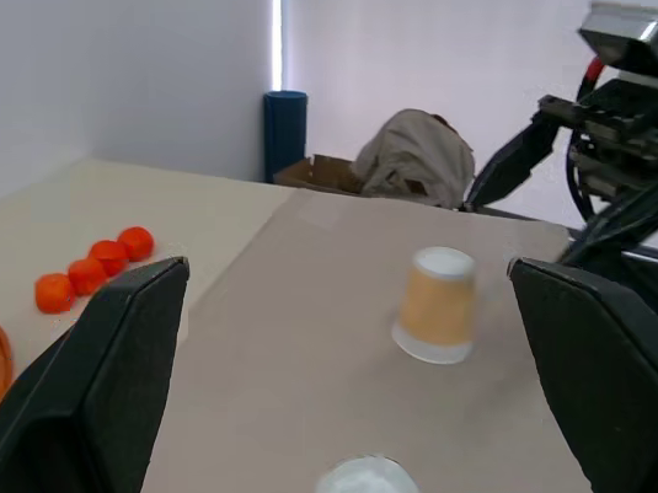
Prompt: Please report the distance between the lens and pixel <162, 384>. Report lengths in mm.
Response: Maybe 85 mm.

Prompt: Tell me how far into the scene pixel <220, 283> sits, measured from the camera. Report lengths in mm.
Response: The camera is 524 mm from pixel <220, 283>.

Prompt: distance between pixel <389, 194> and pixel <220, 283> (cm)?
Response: Around 70.2 cm, point to point.

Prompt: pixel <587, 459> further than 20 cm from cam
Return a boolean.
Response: False

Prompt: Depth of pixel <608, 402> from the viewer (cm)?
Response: I'd estimate 7.4 cm.

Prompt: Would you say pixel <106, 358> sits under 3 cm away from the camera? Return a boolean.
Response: False

